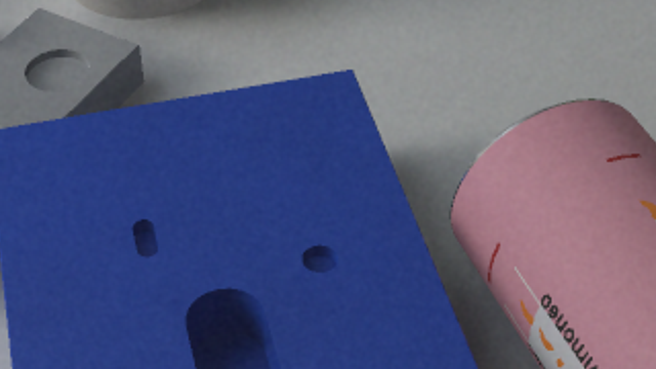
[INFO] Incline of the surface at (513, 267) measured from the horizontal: 73°
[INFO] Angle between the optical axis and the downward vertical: 45°
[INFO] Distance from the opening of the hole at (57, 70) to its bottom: 4 mm
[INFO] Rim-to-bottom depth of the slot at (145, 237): 6 mm
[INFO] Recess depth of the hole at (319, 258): 5 mm
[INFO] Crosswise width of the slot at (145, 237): 7 mm
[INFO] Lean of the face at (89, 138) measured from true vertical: 90°
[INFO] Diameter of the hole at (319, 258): 12 mm
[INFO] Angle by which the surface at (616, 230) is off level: 18°
